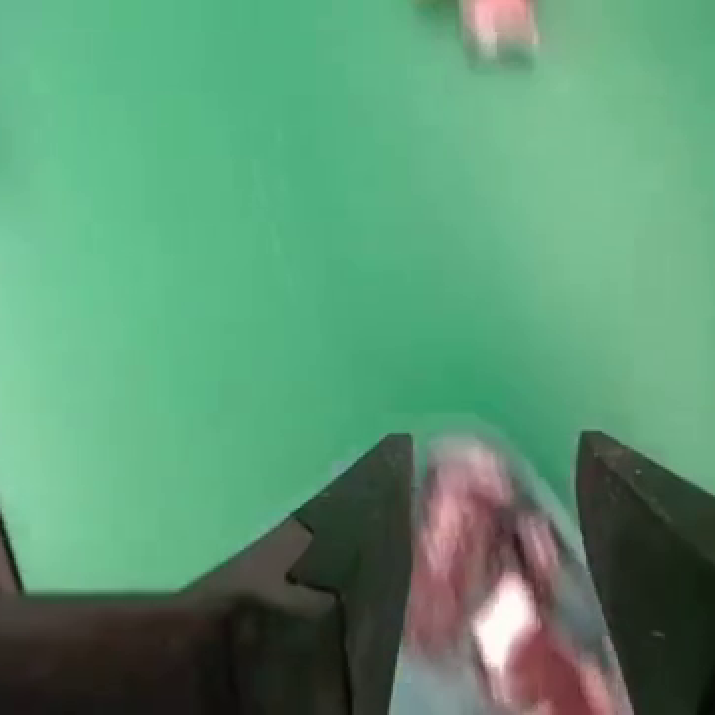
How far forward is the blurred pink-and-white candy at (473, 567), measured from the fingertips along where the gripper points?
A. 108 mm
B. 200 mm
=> A
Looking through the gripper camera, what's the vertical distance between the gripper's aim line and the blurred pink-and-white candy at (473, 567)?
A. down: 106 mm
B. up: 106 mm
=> A
